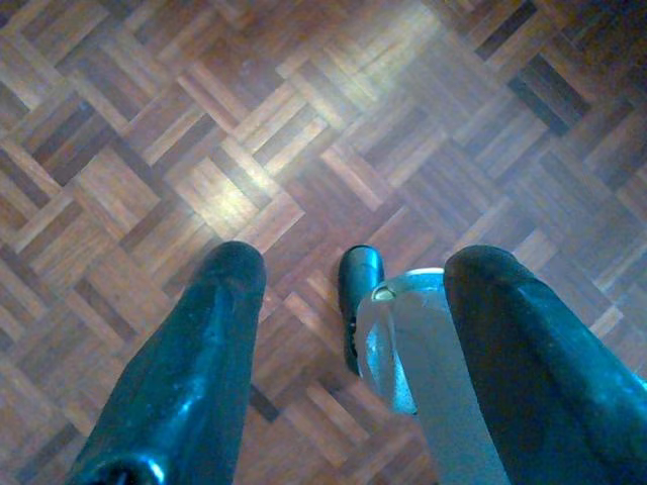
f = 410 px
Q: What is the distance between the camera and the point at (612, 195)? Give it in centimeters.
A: The depth is 66.0 cm.
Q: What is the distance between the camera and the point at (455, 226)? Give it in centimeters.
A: The depth is 65.5 cm.
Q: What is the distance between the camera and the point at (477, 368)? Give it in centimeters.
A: The depth is 8.6 cm.
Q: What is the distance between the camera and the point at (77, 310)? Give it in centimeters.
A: The depth is 66.0 cm.
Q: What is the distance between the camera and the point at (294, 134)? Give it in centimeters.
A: The depth is 65.5 cm.
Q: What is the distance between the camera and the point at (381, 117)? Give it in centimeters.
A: The depth is 64.7 cm.
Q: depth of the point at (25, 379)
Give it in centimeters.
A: I'd estimate 66.1 cm.
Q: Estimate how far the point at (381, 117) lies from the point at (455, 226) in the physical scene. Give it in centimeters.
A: Roughly 21.2 cm in a straight line.
